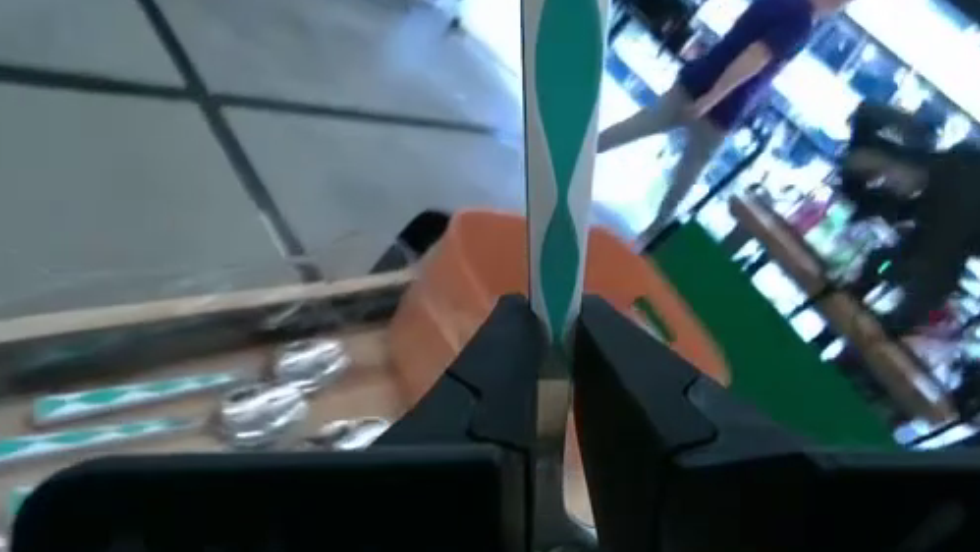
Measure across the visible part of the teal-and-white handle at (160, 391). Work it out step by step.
Real span ≈ 11.1 cm
Edges: (34, 412), (243, 378)
Span in the image = √((243 − 34)² + (412 − 378)²) = 212 px
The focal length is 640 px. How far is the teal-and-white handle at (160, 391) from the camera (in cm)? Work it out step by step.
Depth = focal length × real span / span in the image = 640 × 11.1 / 212 = 33.5 cm
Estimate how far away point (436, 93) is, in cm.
326.0
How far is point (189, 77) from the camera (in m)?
2.018
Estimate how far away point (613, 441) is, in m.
0.073
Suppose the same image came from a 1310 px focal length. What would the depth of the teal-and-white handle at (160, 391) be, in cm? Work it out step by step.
Depth = focal length × real span / span in the image = 1310 × 11.1 / 212 = 68.6 cm
